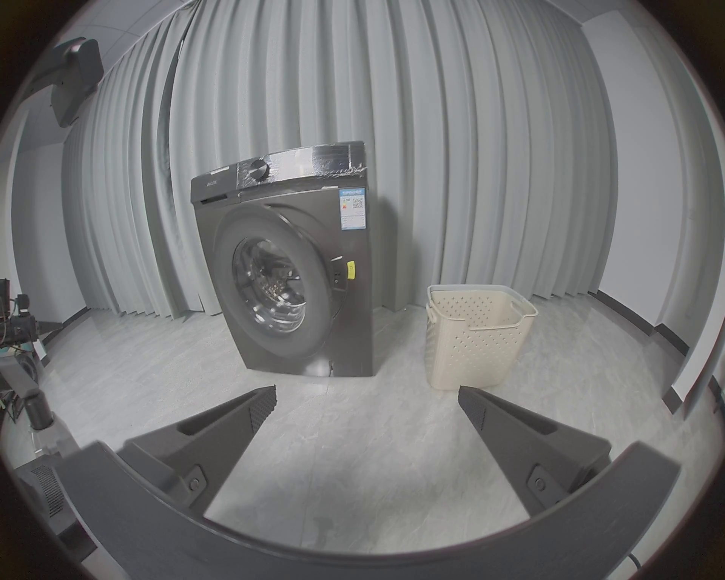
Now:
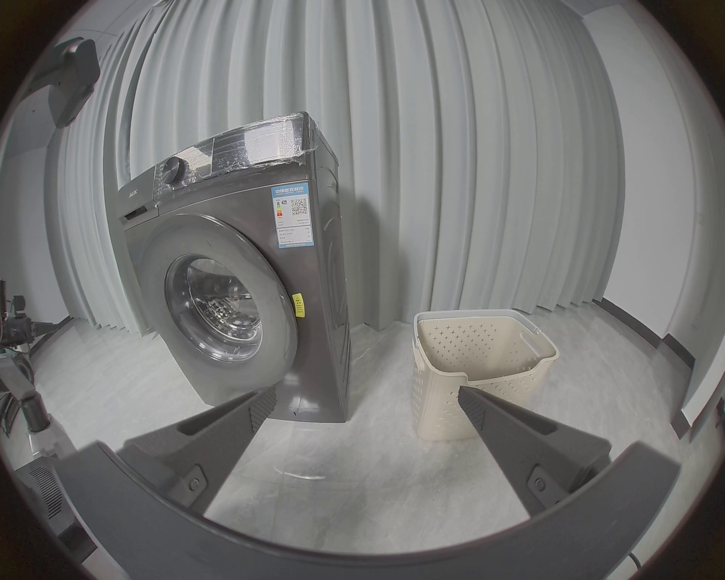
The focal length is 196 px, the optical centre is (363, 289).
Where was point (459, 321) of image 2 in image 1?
[462, 294]
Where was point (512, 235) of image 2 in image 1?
[508, 230]
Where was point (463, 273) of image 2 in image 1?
[466, 262]
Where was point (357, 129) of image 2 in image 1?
[380, 142]
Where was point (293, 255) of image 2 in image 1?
[351, 235]
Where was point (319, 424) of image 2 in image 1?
[350, 378]
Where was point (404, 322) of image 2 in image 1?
[416, 305]
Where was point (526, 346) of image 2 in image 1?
[515, 313]
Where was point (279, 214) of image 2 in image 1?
[343, 207]
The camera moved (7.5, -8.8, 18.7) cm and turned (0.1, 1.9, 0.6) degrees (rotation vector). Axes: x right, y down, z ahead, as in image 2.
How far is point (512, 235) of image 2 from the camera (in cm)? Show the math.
Same point in image 1: (508, 230)
Lens distortion: too large to triangulate
Depth ≈ 89.2 cm
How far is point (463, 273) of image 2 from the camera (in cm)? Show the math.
Same point in image 1: (466, 262)
Lens distortion: too large to triangulate
Depth ≈ 97.5 cm
